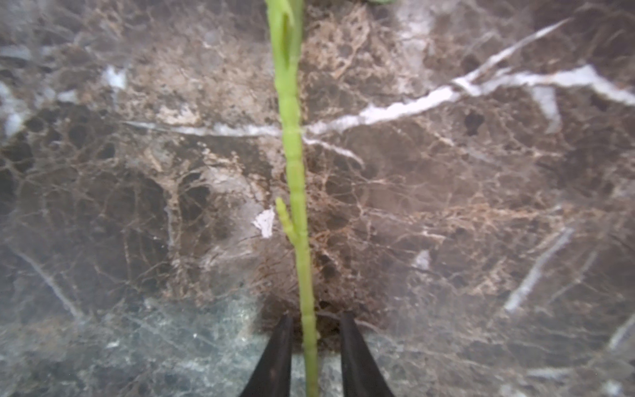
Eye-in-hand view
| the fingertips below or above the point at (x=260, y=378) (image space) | above |
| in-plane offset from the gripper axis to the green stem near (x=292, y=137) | left by 1.0 centimetres / up by 6.9 centimetres |
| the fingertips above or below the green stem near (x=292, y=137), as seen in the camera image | below |
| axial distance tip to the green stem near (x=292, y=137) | 2.7 centimetres |
